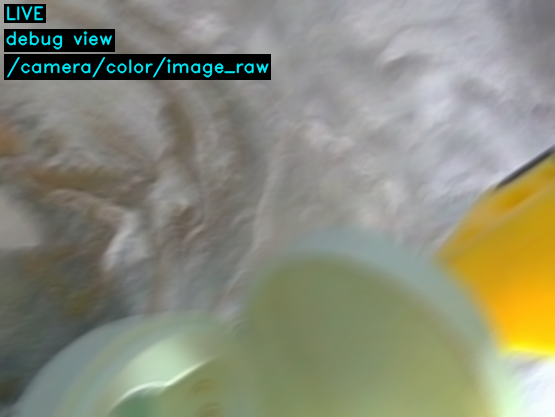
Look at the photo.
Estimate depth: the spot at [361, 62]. ~159 mm
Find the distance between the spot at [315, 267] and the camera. ~87 mm
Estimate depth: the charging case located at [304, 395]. ~103 mm
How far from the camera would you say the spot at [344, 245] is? ~84 mm
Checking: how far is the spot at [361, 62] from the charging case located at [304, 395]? ~86 mm
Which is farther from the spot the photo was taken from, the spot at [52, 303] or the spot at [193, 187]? the spot at [193, 187]
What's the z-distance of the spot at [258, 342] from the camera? ~100 mm
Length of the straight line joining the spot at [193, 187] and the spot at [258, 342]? ~32 mm
